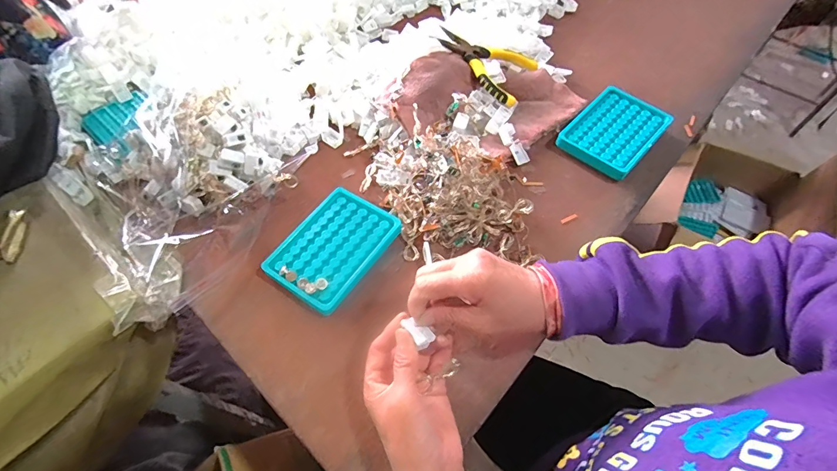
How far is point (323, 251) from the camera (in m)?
0.430
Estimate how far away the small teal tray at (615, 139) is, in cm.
52.2
